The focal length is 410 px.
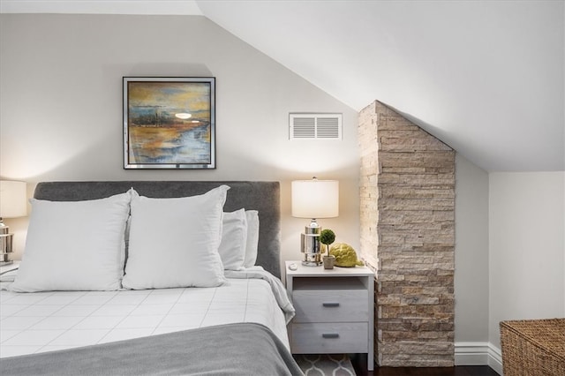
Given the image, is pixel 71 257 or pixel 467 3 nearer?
pixel 467 3

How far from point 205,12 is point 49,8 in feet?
3.78

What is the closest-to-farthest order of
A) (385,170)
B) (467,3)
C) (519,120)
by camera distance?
(467,3), (519,120), (385,170)

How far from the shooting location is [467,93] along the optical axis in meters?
1.89

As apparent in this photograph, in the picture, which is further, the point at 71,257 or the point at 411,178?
the point at 411,178

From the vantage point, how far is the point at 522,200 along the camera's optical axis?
2.48 meters

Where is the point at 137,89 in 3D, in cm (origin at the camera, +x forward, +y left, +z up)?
(311, 110, 75)

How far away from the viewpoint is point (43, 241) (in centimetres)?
227

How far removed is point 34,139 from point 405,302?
9.65ft

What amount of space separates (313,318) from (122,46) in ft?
8.02

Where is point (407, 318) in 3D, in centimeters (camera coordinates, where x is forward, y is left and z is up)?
(273, -83, -87)

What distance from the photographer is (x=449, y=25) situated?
1496mm

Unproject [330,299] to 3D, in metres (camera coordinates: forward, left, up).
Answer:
(2.74, -0.32, -0.74)

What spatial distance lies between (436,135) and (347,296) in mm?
1214

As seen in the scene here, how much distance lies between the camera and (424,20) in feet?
5.15

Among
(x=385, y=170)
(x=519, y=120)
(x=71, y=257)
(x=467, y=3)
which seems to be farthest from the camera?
(x=385, y=170)

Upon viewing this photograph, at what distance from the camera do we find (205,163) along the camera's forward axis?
10.3ft

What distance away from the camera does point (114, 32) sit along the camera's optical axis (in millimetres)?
3127

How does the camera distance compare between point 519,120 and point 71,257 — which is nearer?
point 519,120

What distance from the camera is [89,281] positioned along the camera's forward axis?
2230mm

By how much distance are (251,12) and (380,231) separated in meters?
1.63

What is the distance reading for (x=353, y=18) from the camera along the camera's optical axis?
6.23 feet

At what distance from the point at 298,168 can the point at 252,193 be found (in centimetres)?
44
